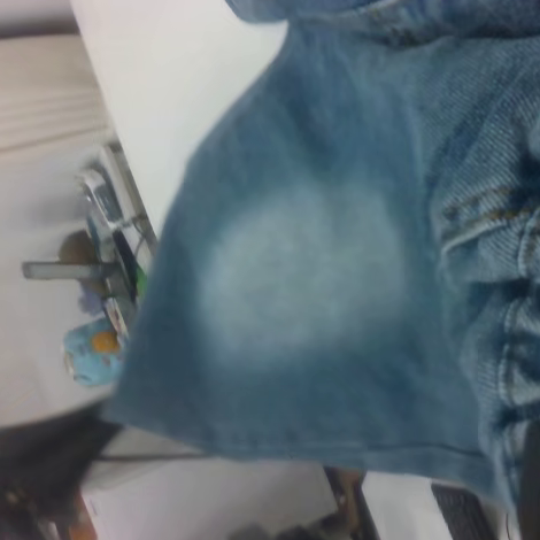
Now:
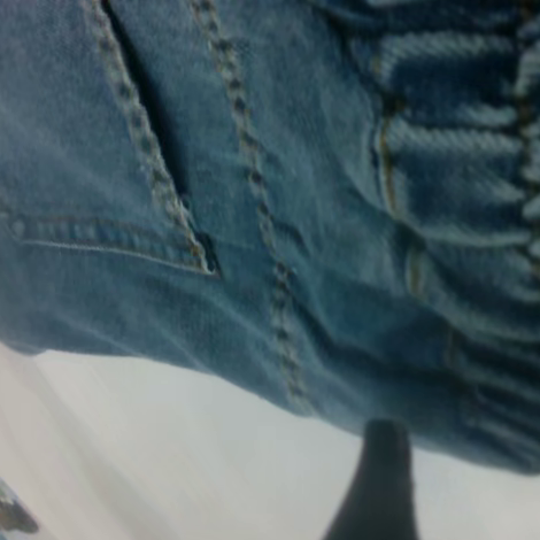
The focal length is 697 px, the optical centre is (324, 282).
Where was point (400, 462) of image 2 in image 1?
on the gripper
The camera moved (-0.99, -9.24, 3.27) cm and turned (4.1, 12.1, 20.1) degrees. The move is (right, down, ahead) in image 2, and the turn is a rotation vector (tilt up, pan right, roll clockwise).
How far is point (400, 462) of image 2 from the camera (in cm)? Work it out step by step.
In image 1: it moves with the camera, so can't triangulate
Depth ≈ 10.9 cm
